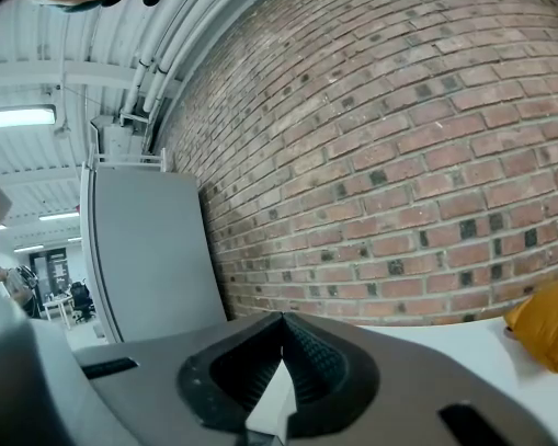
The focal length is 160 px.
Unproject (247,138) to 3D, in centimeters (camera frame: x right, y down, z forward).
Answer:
(-13.5, -36.1, 66.5)

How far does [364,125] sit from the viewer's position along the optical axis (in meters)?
0.384

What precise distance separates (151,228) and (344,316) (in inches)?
32.44

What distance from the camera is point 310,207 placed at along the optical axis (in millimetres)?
508

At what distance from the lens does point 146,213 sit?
61.4 centimetres

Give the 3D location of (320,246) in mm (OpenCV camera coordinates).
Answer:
(128, 70, 497)

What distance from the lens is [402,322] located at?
345mm

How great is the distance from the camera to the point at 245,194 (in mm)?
697

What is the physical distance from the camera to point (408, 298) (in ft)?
1.118

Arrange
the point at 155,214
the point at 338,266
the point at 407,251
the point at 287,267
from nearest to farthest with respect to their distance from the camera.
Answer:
the point at 407,251
the point at 338,266
the point at 287,267
the point at 155,214

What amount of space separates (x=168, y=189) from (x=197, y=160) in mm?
337

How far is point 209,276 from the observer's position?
2.560ft

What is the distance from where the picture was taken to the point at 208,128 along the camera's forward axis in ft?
2.844

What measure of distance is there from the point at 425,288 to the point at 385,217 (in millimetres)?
212

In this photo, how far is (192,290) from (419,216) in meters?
0.890

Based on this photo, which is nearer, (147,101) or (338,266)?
(338,266)

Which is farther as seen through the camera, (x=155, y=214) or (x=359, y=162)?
(x=155, y=214)

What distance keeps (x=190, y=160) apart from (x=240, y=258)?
2.593 ft

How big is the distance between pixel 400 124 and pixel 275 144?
400 millimetres

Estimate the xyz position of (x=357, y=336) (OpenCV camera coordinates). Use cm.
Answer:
(4.1, 5.8, 6.9)

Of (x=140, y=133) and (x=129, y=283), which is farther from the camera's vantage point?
(x=140, y=133)

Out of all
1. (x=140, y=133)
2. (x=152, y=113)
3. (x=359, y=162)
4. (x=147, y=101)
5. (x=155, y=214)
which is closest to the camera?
(x=359, y=162)

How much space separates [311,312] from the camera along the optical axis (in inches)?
20.88
